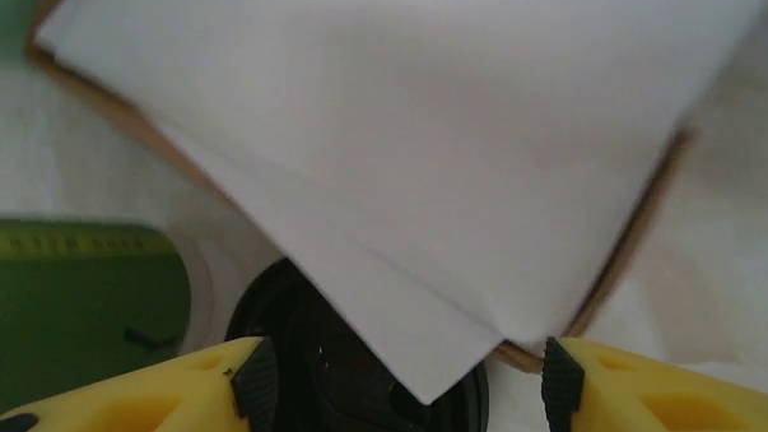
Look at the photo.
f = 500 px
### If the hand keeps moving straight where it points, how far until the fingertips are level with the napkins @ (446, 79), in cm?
5.9

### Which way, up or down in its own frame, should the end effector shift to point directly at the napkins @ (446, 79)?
up

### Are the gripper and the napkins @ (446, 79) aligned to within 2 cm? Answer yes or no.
no

